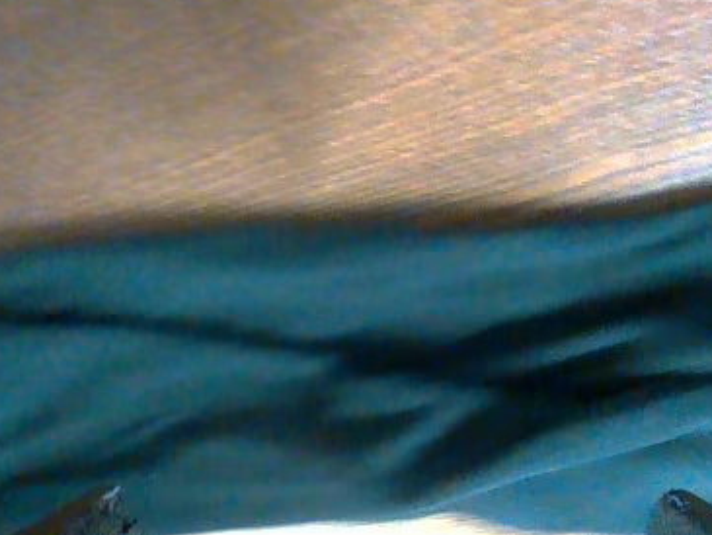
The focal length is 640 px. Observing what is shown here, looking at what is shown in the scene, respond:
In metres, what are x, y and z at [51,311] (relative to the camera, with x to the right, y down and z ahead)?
(-0.120, 0.018, 0.256)

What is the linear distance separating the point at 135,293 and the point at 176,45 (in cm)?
9.1

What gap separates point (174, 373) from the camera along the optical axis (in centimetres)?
24.7

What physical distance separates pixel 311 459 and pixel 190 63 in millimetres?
150

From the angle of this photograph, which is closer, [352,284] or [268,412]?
[352,284]

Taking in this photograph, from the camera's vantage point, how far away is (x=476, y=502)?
0.229 m

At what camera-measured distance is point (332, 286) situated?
0.223 metres

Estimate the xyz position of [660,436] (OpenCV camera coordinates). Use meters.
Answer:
(0.100, 0.055, 0.200)

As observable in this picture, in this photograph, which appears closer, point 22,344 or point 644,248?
point 644,248

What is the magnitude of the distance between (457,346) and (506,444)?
3.7cm

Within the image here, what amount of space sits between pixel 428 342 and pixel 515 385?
0.110ft

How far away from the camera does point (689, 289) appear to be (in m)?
0.194

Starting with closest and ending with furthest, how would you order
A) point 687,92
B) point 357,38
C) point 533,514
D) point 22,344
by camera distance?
point 687,92, point 357,38, point 533,514, point 22,344

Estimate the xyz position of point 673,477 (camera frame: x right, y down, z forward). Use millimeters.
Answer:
(107, 71, 205)

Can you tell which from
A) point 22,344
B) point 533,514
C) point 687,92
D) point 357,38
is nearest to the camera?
point 687,92

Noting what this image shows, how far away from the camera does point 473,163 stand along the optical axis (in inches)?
7.98

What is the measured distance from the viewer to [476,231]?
0.680 feet

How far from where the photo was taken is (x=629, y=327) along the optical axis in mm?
201

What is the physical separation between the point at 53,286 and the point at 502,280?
0.571ft

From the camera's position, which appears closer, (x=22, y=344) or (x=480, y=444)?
(x=480, y=444)

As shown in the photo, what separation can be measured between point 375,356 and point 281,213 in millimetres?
60

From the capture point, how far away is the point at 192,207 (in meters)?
0.235

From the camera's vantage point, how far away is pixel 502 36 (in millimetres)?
191
